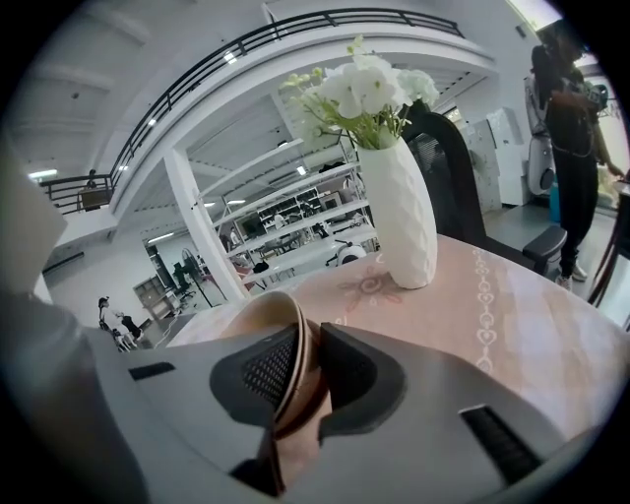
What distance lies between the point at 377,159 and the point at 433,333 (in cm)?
18.6

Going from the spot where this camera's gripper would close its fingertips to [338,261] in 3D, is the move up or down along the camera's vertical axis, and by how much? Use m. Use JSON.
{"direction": "down", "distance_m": 0.068}

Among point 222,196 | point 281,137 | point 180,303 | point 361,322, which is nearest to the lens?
point 361,322

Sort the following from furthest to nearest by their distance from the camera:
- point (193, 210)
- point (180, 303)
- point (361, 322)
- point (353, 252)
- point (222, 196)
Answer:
1. point (180, 303)
2. point (222, 196)
3. point (193, 210)
4. point (353, 252)
5. point (361, 322)

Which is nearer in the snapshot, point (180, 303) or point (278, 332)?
point (278, 332)

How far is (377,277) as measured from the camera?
23.9 centimetres

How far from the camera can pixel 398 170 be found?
0.423ft

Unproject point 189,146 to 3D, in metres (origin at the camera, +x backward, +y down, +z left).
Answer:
(-1.450, -1.442, 1.720)

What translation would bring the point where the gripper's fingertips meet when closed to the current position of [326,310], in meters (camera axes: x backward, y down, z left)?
(-0.107, 0.039, -0.027)

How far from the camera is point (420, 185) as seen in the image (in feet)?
0.434

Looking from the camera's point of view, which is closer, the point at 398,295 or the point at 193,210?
the point at 398,295

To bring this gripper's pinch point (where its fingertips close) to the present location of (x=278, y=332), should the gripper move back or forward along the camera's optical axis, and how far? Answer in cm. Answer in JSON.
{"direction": "back", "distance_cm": 2.0}

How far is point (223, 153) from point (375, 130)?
349.6cm

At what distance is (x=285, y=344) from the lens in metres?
0.083

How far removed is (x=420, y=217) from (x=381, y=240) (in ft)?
0.189

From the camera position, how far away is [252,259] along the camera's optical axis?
2.391m

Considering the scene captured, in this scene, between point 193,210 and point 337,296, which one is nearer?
point 337,296

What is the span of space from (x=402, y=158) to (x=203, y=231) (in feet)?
6.845

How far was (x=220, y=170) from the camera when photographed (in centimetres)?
293.3

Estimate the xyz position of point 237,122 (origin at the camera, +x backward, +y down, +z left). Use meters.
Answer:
(-1.772, -2.017, 1.193)

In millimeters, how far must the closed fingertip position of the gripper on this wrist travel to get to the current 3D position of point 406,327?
114

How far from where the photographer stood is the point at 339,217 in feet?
7.534

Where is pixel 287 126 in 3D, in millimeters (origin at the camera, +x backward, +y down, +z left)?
(-2177, -2192, 446)

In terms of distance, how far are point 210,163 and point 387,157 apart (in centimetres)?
376.0

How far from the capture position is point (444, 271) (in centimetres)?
17.6

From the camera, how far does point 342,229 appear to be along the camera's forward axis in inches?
87.00

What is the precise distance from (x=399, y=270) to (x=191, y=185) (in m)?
2.343
